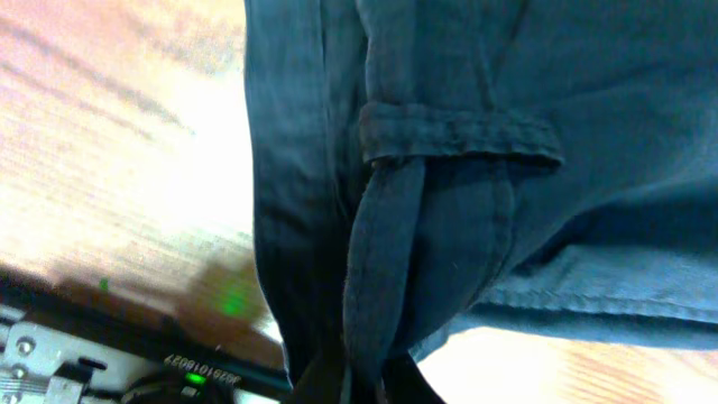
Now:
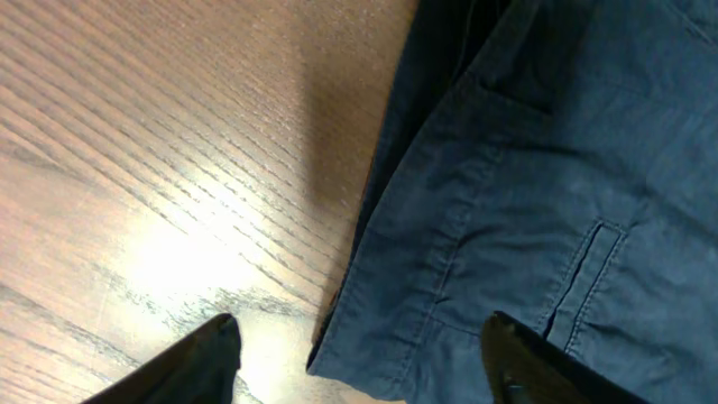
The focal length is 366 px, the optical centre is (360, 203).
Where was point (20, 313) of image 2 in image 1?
[67, 73]
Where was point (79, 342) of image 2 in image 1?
[123, 101]
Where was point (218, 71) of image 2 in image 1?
out of view
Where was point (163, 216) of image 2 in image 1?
out of view
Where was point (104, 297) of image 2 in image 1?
[137, 49]
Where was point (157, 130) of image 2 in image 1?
out of view
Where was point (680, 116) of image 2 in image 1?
out of view
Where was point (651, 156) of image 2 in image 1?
out of view
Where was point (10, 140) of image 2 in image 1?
out of view
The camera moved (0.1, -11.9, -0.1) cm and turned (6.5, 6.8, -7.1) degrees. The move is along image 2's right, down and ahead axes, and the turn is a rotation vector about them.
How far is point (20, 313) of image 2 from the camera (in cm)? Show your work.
Match in image 1: (67, 73)
Lens distortion: small
Corrected for the turn = (67, 73) rotated by (-6.5, -6.8, 7.1) degrees = (21, 67)
Disparity in y = 67 - 313 = -246 px
Pixels from centre = 67 - 203 = -136 px
Depth = (focal length * move down - pixels from centre * move ahead) / disparity = (366 * (-11.9) - (-136) * (-0.1)) / (-246) = (-4355.4 - 13.6) / (-246) = -4369 / (-246) = 17.8 cm
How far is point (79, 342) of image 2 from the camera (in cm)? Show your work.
Match in image 1: (123, 101)
Lens distortion: small
Corrected for the turn = (123, 101) rotated by (-6.5, -6.8, 7.1) degrees = (78, 105)
Disparity in y = 105 - 342 = -237 px
Pixels from centre = 105 - 203 = -98 px
Depth = (focal length * move down - pixels from centre * move ahead) / disparity = (366 * (-11.9) - (-98) * (-0.1)) / (-237) = (-4355.4 - 9.8) / (-237) = -4365.2 / (-237) = 18.4 cm
